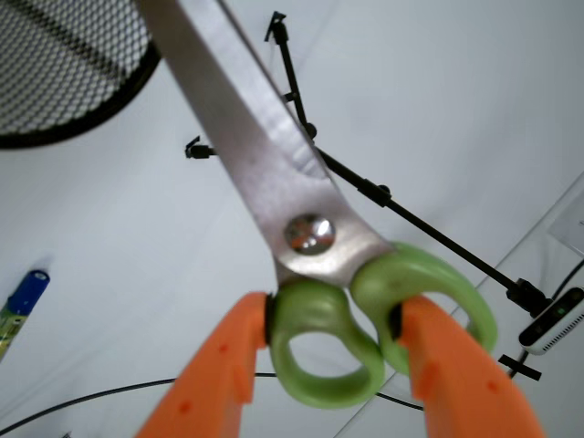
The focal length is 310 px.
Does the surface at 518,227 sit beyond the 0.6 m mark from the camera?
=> no
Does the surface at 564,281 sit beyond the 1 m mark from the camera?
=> no
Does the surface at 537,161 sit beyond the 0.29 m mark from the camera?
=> yes
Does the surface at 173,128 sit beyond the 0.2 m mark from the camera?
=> yes
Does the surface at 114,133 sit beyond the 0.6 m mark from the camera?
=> no
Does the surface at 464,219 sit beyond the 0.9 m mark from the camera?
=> no
